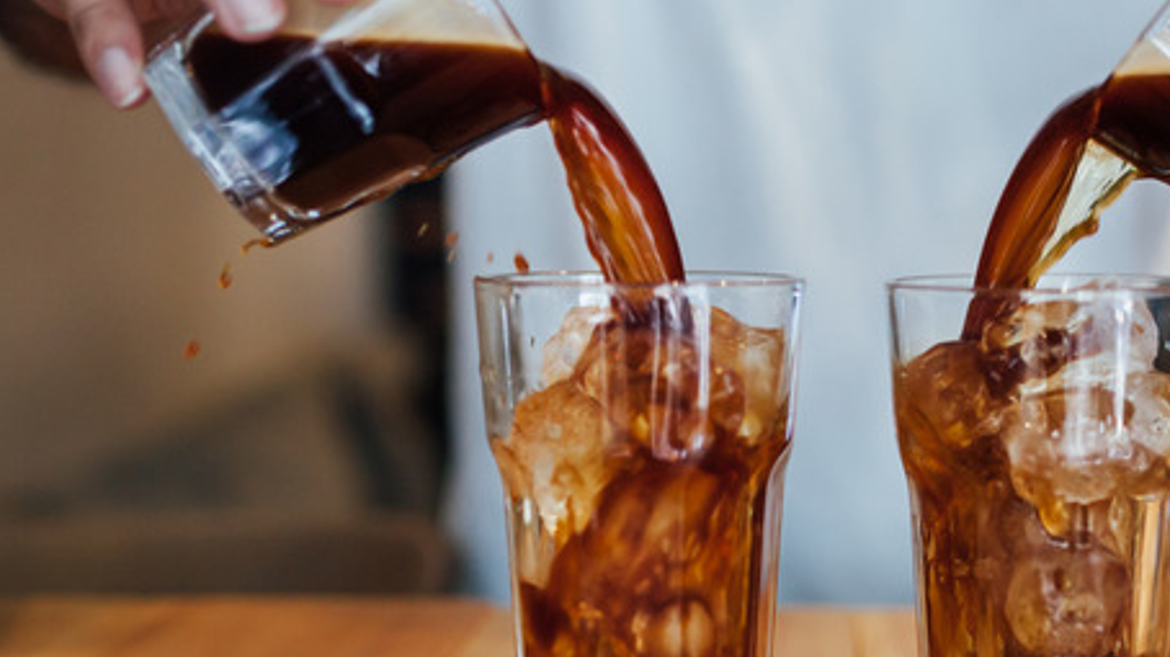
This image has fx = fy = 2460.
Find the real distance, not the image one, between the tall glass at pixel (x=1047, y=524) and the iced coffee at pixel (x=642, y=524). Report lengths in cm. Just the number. 10.3
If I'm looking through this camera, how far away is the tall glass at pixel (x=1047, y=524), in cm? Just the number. 62.3
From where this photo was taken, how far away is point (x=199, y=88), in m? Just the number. 0.617
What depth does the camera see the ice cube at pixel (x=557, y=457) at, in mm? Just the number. 625
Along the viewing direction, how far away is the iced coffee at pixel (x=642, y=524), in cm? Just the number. 62.5
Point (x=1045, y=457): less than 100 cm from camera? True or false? true
